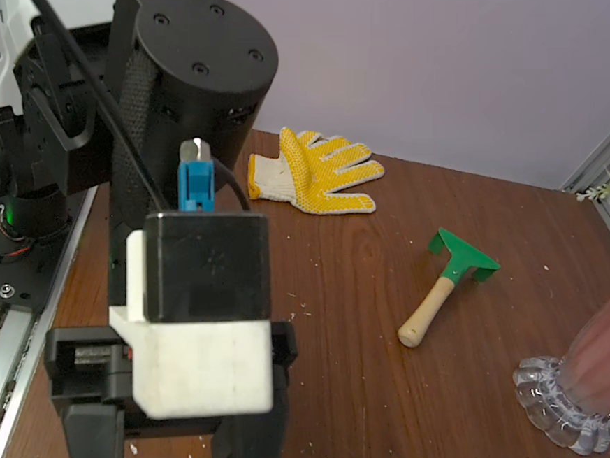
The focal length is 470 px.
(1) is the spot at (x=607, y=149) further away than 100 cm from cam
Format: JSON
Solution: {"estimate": false}
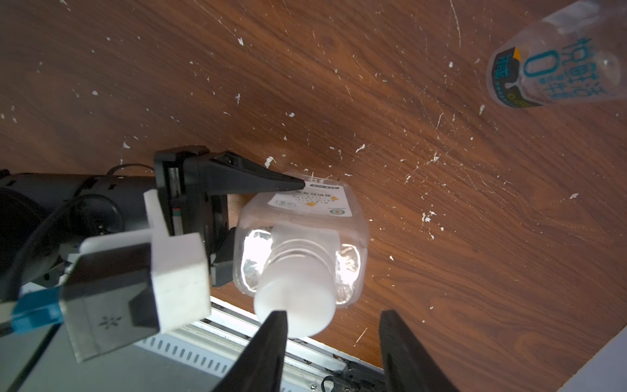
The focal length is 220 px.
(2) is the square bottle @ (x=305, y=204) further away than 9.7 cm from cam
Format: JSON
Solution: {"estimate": true}
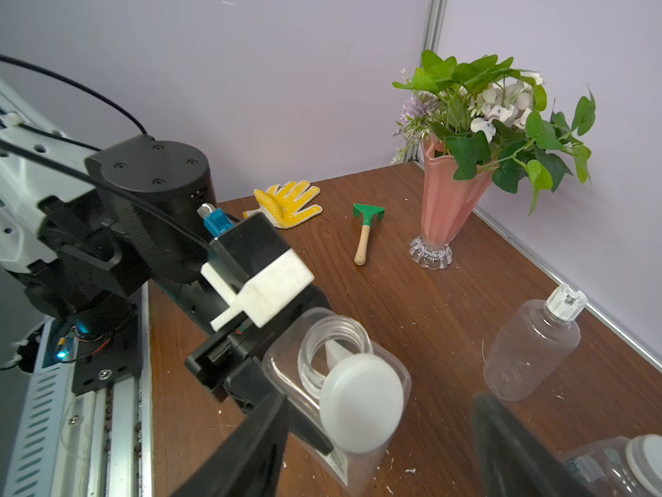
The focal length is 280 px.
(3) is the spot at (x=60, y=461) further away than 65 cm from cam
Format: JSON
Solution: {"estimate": false}
